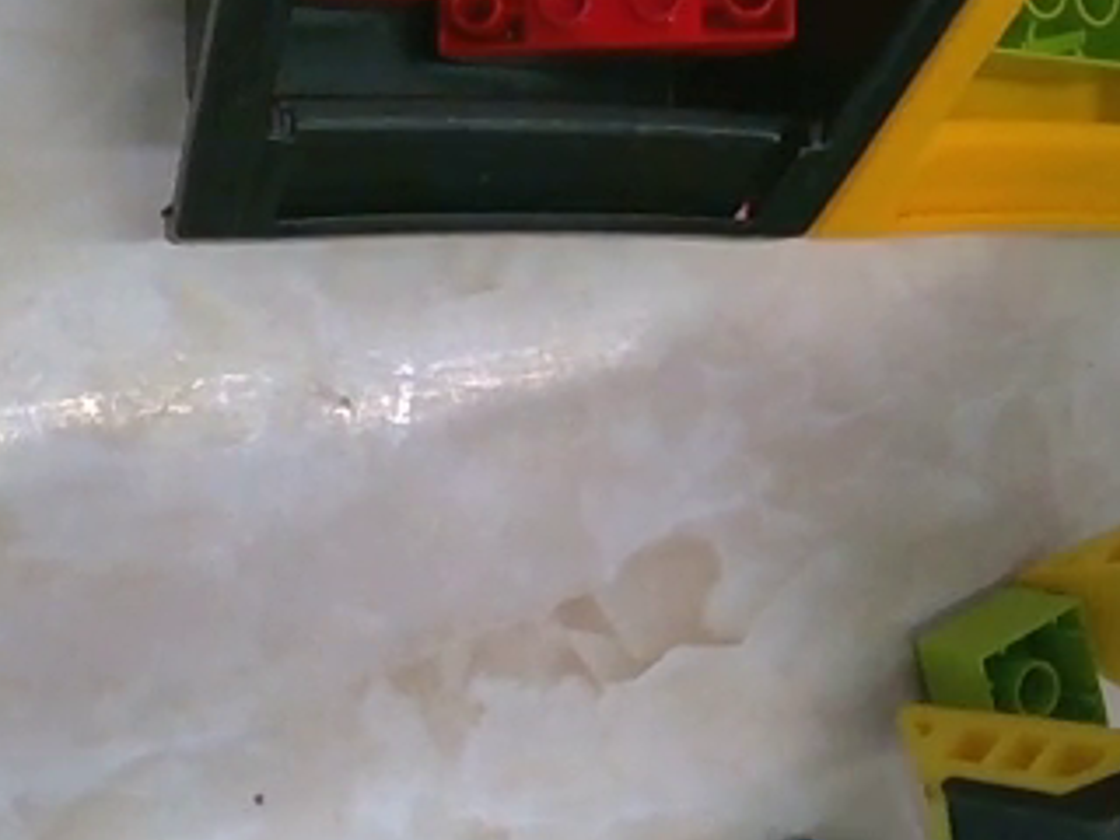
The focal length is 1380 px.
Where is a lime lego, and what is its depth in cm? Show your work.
Pixel: (1006, 645)
Opposite edges: (915, 641), (1093, 655)
Apparent size = √((1093 - 915)² + (655 - 641)²) = 179 px
True size ≈ 3.8 cm
Depth = focal length × true size / apparent size = 1380 × 3.8 / 179 = 29.3 cm
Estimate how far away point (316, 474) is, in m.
0.26
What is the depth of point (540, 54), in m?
0.26
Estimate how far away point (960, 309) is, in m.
0.32
